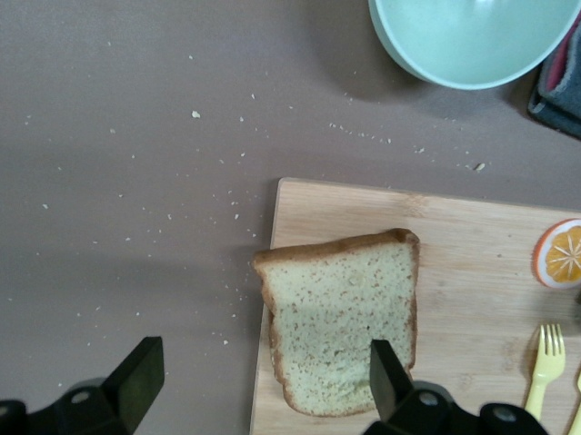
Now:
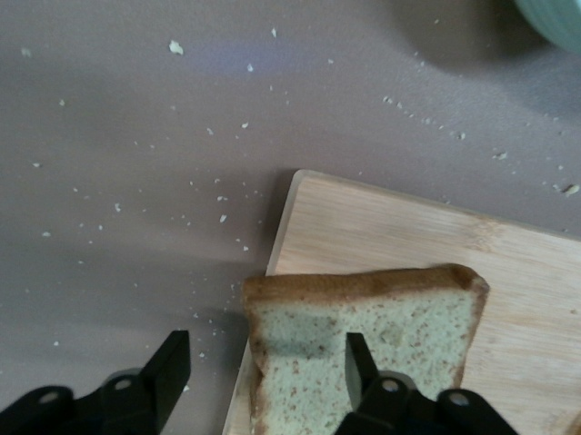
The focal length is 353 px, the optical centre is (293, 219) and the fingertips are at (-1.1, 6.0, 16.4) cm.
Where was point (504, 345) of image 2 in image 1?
[452, 287]
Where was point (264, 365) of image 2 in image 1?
[273, 307]
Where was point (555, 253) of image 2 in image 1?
[472, 213]
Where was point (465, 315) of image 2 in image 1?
[406, 261]
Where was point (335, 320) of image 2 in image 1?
[315, 271]
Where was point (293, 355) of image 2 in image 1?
[291, 299]
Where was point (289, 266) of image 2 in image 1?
[283, 241]
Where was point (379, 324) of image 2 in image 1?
[346, 272]
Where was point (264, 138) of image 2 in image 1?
[256, 161]
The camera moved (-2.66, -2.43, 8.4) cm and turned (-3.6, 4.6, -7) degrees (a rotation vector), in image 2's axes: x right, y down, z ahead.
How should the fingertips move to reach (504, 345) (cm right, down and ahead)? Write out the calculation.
In image 1: (452, 287)
Lens distortion: small
Corrected for the turn = (452, 287) rotated by (3.6, -4.6, 7) degrees = (410, 279)
Disparity in x = 410 - 504 = -94 px
Pixels from centre = 410 - 293 = 117 px
Depth = (focal length * move right - pixels from centre * move ahead) / disparity = (353 * (-2.66) - 117 * 8.4) / (-94) = (-938.98 - 982.8) / (-94) = -1921.78 / (-94) = 20.4 cm
Right of the camera: about 12.3 cm
Down from the camera: about 7.4 cm
Offset = (right, down, depth) - fingertips = (12.3, 7.4, 20.4) - (-1.1, 6.0, 16.4) = (13.4, 1.4, 4.0) cm
Between the fingers? no
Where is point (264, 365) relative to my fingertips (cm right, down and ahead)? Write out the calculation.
In image 1: (273, 307)
Lens distortion: small
Corrected for the turn = (273, 307) rotated by (3.6, -4.6, 7) degrees = (236, 280)
Disparity in y = 280 - 365 = -85 px
Pixels from centre = 280 - 219 = 61 px
Depth = (focal length * move down - pixels from centre * move ahead) / disparity = (353 * (-2.43) - 61 * 8.4) / (-85) = (-857.79 - 512.4) / (-85) = -1370.19 / (-85) = 16.1 cm
Right of the camera = (x - centre x) * depth / focal length = (264 - 293) * 16.1 / 353 = -1.3 cm
Down from the camera = (y - centre y) * depth / focal length = (365 - 219) * 16.1 / 353 = 6.7 cm
Offset = (right, down, depth) - fingertips = (-1.3, 6.7, 16.1) - (-1.1, 6.0, 16.4) = (-0.2, 0.7, -0.3) cm
Between the fingers? yes
